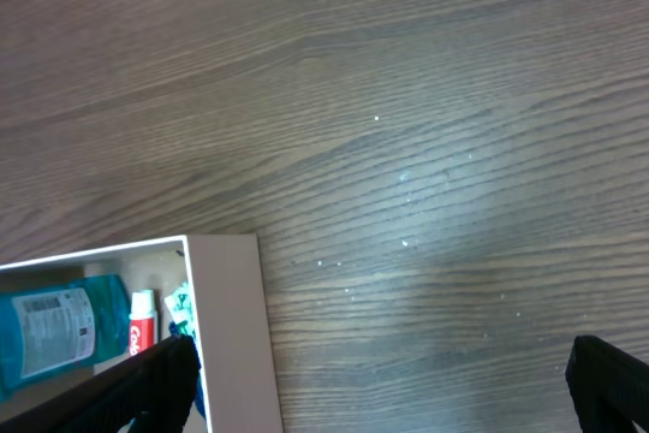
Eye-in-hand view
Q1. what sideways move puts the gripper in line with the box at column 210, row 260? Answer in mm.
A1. Looks like 117mm to the left.

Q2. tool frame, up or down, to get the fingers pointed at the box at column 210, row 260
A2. Shift down.

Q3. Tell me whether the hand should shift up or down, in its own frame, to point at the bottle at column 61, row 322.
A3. Move the gripper down.

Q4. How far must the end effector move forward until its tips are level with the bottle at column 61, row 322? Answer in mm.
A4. The bottle at column 61, row 322 is 164mm ahead.

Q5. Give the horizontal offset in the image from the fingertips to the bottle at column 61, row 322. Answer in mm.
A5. Looks like 246mm to the left.

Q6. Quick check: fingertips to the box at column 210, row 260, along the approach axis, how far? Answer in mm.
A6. Close to 161mm.

